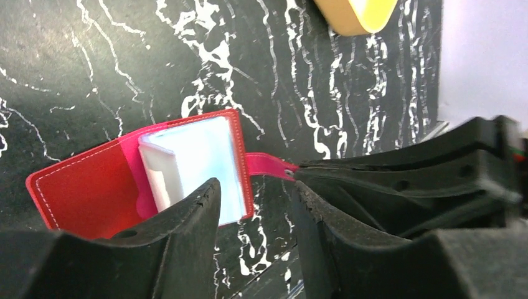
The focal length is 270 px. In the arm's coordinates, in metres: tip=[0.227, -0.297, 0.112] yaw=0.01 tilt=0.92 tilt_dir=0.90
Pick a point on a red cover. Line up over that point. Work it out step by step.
Red cover: at (90, 192)
Going straight down, the gripper lands at: (198, 161)
Offset right in the image: about -0.067 m
Offset up in the image: about -0.016 m
Image right, in the arm's axes = (cos(yaw), sin(yaw)) = (cos(0.01), sin(0.01)) = (1.000, 0.010)
Image up, in the arm's axes = (-sin(yaw), cos(yaw)) = (-0.010, 1.000)
Move = offset right * image right + offset up * image up = -0.067 * (1.000, 0.010) + (-0.016) * (-0.010, 1.000) = (-0.067, -0.017) m
Target = tip + move = (0.227, -0.297) + (-0.067, -0.017) = (0.160, -0.314) m
Distance to move = sqrt((-0.067)^2 + (-0.017)^2) = 0.069 m
Already lined up (within 0.02 m)? 0.069 >= 0.02, so no
